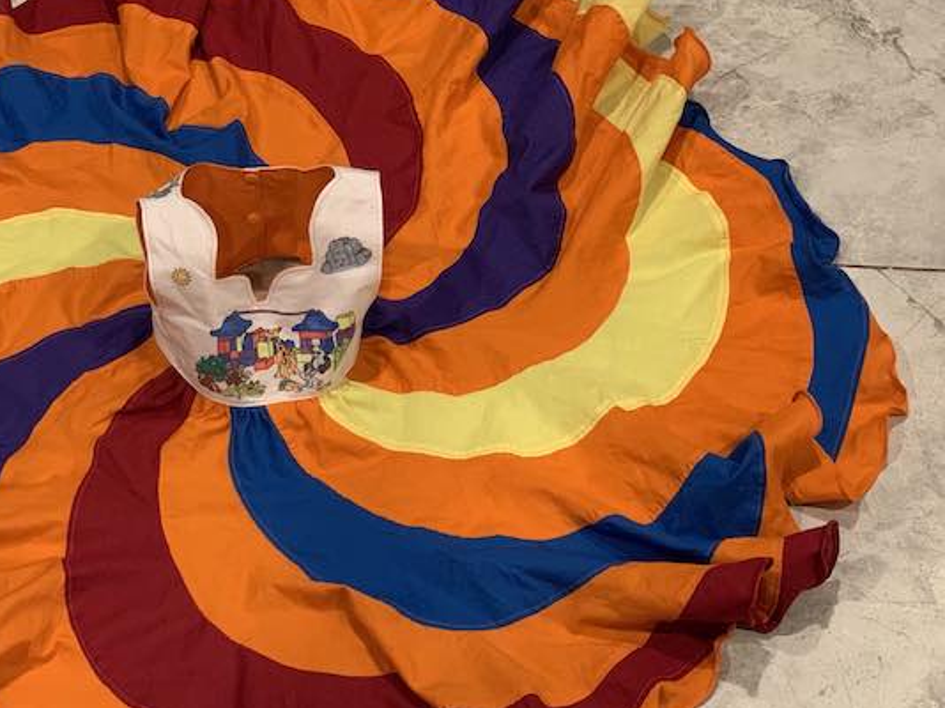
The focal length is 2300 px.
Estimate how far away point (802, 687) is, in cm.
225.5
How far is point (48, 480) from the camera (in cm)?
233.3
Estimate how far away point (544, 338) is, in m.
2.393
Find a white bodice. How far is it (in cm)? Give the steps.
Pixel: (273, 321)
Edges: (153, 324), (381, 266)
Size in pixels = √((381 − 153)² + (324 − 266)²) = 235 px
Actual size ≈ 23.5 cm
Distance = focal length × actual size / size in pixels = 2300 × 23.5 / 235 = 230.0 cm
